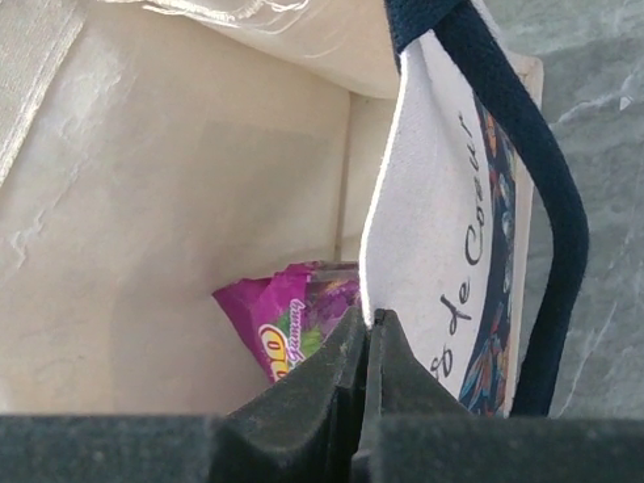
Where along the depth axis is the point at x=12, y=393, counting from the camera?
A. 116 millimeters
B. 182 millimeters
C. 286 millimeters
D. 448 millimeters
C
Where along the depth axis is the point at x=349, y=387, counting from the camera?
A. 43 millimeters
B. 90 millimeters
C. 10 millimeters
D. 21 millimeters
B
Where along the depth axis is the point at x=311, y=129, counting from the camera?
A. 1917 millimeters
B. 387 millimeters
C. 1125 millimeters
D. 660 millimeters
B
